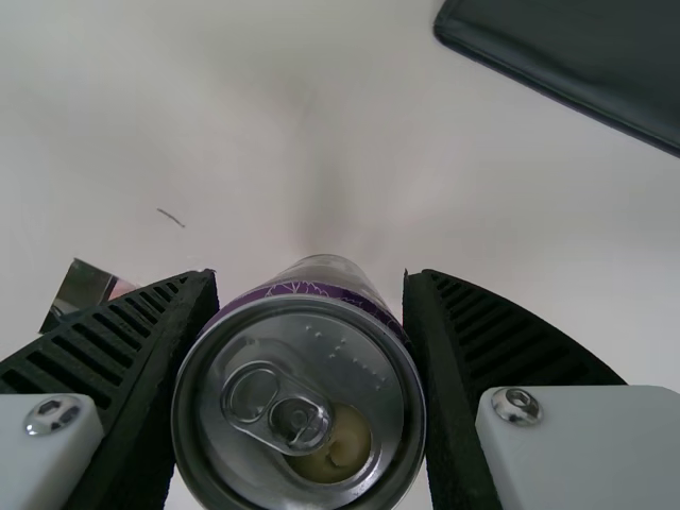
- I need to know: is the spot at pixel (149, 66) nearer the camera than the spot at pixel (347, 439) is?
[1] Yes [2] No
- [2]
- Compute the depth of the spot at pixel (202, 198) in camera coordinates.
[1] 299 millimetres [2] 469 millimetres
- [1]
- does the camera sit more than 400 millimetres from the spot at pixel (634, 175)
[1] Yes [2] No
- [2]
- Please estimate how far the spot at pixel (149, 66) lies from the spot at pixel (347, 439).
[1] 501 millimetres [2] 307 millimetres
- [2]
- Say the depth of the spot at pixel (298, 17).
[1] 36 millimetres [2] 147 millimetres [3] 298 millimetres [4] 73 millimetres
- [3]
